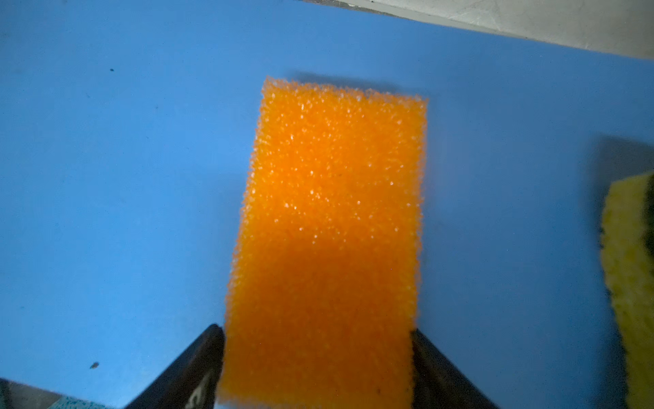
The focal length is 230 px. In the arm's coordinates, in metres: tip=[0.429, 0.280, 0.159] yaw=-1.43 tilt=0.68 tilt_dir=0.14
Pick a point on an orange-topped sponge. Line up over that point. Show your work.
Orange-topped sponge: at (366, 137)
Where the gripper would land: (316, 334)
Offset right in the picture ≈ 0.019 m
Offset up in the picture ≈ 0.073 m
Picture right, in the arm's axes = (cos(yaw), sin(yaw)) = (cos(-1.43), sin(-1.43)) = (0.140, -0.990)
Picture up, in the arm's axes = (-sin(yaw), cos(yaw)) = (0.990, 0.140)
Move = offset right × picture right + offset up × picture up = 0.019 × (0.140, -0.990) + 0.073 × (0.990, 0.140) = (0.075, -0.009) m
New position = tip + move = (0.429, 0.280) + (0.075, -0.009) = (0.504, 0.271) m
Distance to move = √(0.075² + (-0.009)²) = 0.076 m
Lined up before moving (within 0.02 m)? 0.076 ≥ 0.02, so no
